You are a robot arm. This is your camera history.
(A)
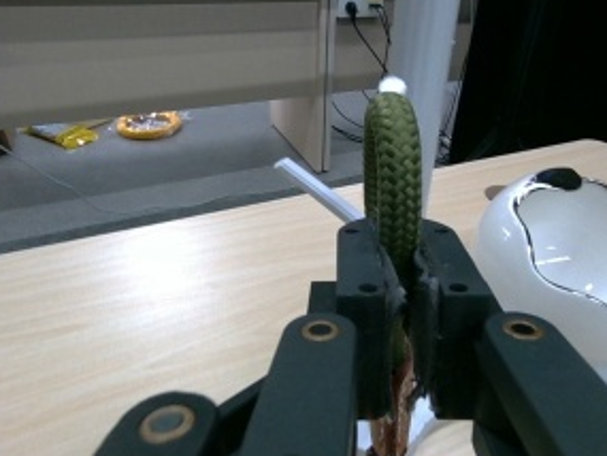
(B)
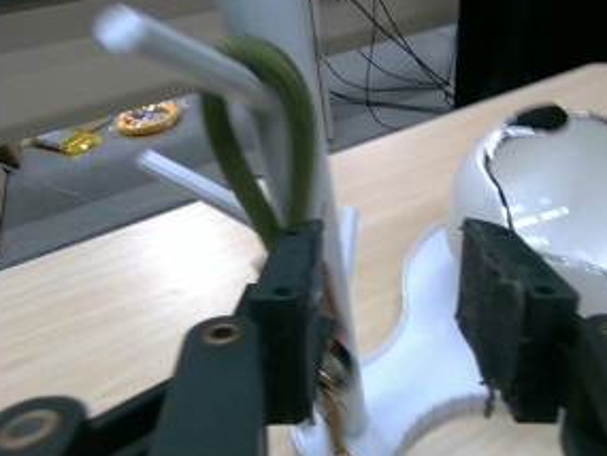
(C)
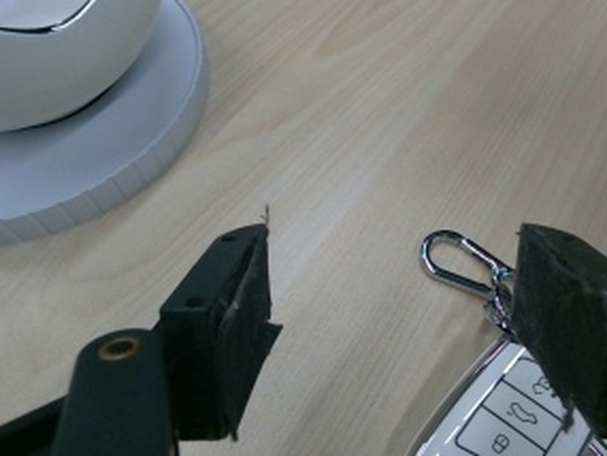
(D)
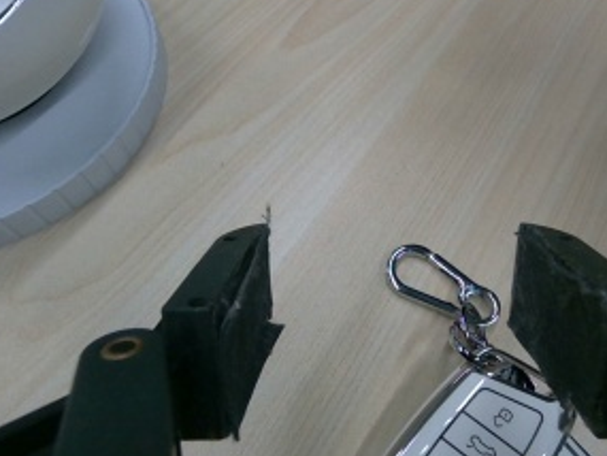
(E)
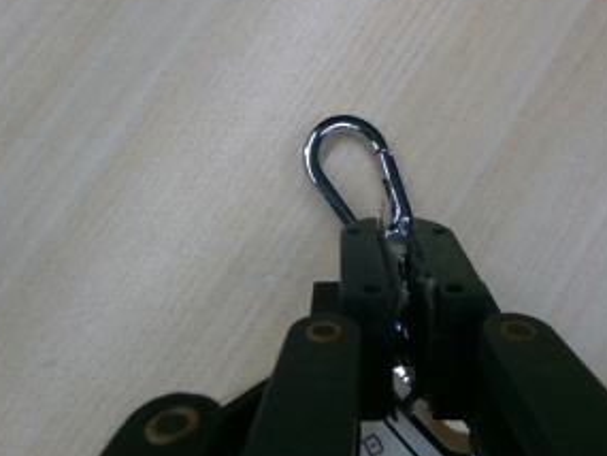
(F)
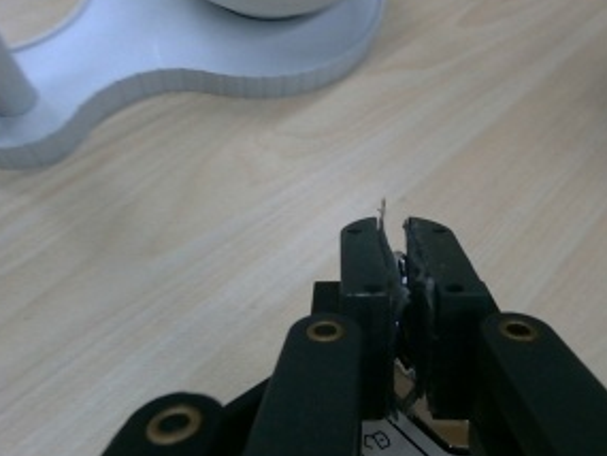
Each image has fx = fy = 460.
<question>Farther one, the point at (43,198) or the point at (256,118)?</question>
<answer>That would be the point at (256,118).</answer>
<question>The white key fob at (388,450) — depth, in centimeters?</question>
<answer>It's roughly 9.2 centimetres from the lens.</answer>
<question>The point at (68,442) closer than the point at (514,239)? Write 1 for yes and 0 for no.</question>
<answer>1</answer>
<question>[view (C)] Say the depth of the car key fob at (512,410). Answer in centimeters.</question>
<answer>The depth is 13.2 centimetres.</answer>
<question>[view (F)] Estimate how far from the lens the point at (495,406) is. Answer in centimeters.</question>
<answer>Its depth is about 6.5 centimetres.</answer>
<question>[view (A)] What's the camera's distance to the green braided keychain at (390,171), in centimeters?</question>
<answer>I'd estimate 9.2 centimetres.</answer>
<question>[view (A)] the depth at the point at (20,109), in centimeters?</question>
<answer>Its depth is about 141.0 centimetres.</answer>
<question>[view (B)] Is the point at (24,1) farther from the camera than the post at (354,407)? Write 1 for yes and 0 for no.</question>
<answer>1</answer>
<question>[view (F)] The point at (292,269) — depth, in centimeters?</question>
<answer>The depth is 20.8 centimetres.</answer>
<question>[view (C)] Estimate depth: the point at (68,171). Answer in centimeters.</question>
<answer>Looks like 18.9 centimetres.</answer>
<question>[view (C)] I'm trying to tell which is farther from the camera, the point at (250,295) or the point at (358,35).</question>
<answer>The point at (358,35) is more distant.</answer>
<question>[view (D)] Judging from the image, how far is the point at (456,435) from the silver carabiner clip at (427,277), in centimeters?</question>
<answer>I get 6.0 centimetres.</answer>
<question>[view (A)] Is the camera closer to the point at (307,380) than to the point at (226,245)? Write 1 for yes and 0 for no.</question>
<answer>1</answer>
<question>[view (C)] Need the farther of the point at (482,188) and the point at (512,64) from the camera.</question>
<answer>the point at (512,64)</answer>
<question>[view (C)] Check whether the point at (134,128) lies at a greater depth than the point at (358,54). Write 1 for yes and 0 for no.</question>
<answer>0</answer>
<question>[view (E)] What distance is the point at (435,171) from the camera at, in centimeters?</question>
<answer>11.7 centimetres or so.</answer>
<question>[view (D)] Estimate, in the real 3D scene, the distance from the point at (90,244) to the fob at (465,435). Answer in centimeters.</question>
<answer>I'd say 14.9 centimetres.</answer>
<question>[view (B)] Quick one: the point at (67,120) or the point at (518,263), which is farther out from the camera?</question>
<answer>The point at (67,120).</answer>
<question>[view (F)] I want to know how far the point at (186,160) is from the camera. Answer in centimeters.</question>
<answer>22.8 centimetres, roughly.</answer>
